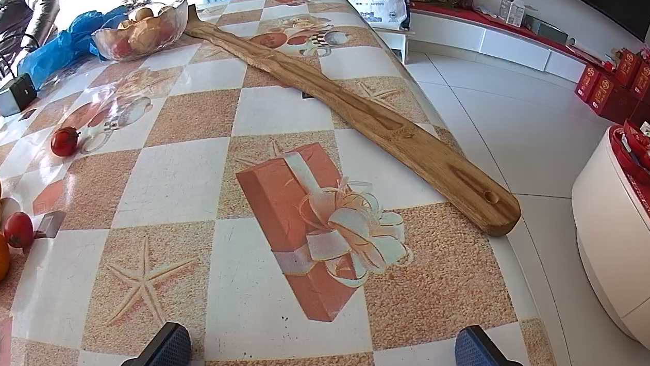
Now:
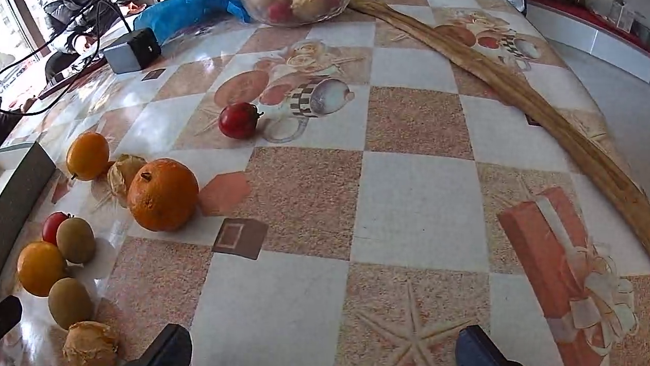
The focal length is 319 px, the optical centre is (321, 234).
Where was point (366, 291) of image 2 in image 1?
[116, 248]
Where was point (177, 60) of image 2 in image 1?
[46, 100]
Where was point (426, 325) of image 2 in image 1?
[153, 268]
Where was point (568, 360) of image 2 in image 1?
[302, 292]
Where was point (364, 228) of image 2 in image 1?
[125, 204]
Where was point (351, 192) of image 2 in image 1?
[124, 179]
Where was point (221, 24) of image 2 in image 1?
[86, 64]
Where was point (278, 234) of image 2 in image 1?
[70, 217]
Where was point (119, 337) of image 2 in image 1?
out of view
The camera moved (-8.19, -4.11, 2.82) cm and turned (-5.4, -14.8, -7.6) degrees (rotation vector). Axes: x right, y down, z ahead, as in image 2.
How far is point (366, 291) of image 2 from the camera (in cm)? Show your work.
Same point in image 1: (116, 248)
Lens distortion: too large to triangulate
Estimated depth ~ 12.8 cm
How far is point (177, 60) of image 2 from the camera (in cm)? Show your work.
Same point in image 1: (46, 100)
Lens distortion: too large to triangulate
Estimated depth ~ 27.5 cm
